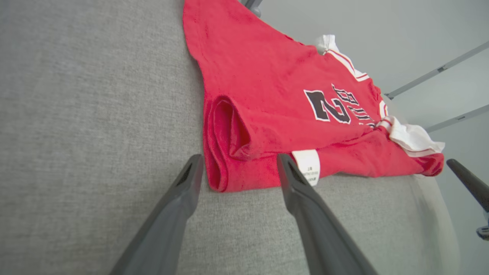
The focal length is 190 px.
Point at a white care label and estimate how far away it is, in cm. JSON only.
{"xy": [306, 157], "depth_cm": 14.9}
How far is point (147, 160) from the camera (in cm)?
10.4
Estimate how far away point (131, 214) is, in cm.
9.1
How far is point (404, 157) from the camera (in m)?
0.280
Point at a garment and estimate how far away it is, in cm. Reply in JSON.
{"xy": [291, 100], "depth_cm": 20.3}
